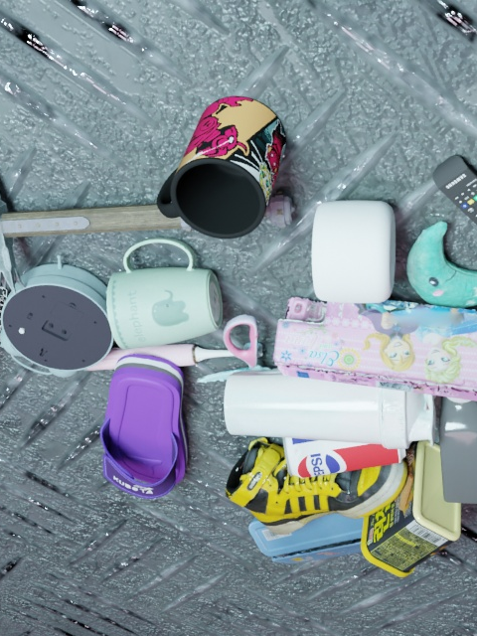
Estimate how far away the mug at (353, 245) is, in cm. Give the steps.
Edge pixels: (352, 200), (353, 303)
Real span across the line of sight: about 9.6 cm
Span in the image = sqrt((353 - 352)^2 + (303 - 200)^2) = 103 px
Focal length: about 910 px
Depth = focal length * real span / span in the image = 910 * 9.6 / 103 = 84.8 cm
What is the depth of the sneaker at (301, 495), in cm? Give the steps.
Edge pixels: (233, 467), (396, 497)
Real span across the line of sight: about 20.2 cm
Span in the image = sqrt((396 - 233)^2 + (497 - 467)^2) = 166 px
Depth = focal length * real span / span in the image = 910 * 20.2 / 166 = 110.7 cm
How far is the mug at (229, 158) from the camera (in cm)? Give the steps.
Edge pixels: (262, 103), (198, 232)
Real span across the line of sight: about 12.7 cm
Span in the image = sqrt((262 - 198)^2 + (232 - 103)^2) = 144 px
Depth = focal length * real span / span in the image = 910 * 12.7 / 144 = 80.3 cm
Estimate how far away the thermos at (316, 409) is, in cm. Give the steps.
Edge pixels: (223, 401), (434, 419)
Real span across the line of sight: about 22.7 cm
Span in the image = sqrt((434 - 223)^2 + (419 - 401)^2) = 212 px
Depth = focal length * real span / span in the image = 910 * 22.7 / 212 = 97.4 cm
